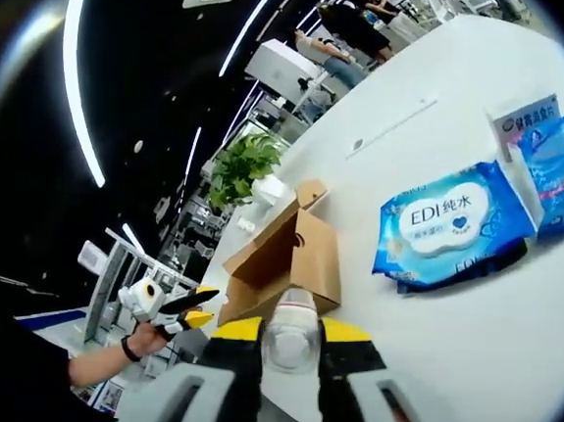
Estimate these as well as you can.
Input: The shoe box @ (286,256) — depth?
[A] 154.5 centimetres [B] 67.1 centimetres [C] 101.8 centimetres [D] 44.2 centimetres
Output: [D]
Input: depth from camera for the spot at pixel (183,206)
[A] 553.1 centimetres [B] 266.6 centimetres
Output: [A]
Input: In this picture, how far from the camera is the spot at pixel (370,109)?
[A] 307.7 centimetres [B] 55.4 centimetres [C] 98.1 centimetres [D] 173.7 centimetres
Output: [B]
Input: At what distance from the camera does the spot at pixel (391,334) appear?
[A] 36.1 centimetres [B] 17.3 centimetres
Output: [B]
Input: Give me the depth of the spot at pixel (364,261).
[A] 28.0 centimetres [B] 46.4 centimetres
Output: [A]
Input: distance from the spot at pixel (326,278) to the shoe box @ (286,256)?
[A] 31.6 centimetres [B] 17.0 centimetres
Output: [B]
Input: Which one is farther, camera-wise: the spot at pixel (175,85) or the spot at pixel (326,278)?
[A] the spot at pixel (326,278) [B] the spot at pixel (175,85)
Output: [B]
